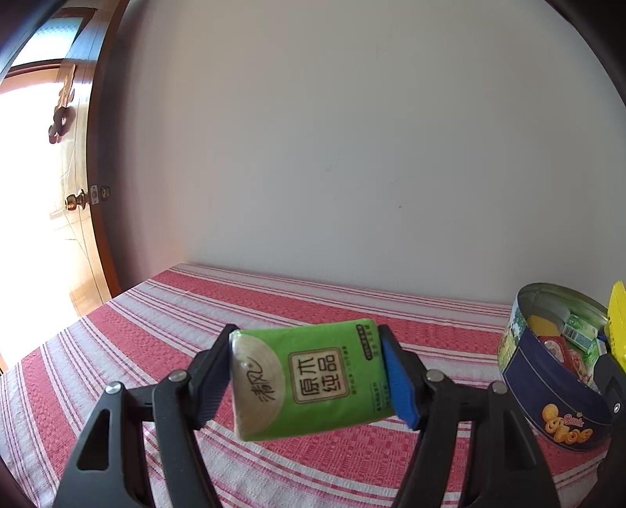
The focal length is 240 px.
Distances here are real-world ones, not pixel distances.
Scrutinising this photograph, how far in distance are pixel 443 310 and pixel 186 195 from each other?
1.851 ft

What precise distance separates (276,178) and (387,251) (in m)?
0.230

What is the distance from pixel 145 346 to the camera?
246mm

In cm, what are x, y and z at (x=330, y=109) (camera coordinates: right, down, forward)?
(3.8, -25.7, 33.3)

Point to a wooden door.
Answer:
[74, 164]

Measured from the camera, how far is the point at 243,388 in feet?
0.283

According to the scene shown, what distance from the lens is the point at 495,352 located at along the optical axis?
0.220 m

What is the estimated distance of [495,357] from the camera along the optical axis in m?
0.212

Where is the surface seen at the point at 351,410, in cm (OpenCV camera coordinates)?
(1.8, 6.0, 8.7)

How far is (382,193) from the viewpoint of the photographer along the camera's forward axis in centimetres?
35.7

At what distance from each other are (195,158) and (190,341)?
15.33 inches

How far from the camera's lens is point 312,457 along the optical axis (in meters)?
0.136

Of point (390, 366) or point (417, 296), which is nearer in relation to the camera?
point (390, 366)

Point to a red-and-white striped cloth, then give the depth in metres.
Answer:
[297,305], 0.360 metres

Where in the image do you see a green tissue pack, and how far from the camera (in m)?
(313, 379), 0.092 m

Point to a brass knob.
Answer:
(76, 201)

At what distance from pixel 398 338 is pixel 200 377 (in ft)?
0.830

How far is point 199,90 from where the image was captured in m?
0.388

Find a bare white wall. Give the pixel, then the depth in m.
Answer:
(333,136), 0.350 m

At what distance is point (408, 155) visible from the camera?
0.322 meters

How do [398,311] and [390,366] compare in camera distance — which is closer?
[390,366]

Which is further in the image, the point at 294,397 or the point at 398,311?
the point at 398,311
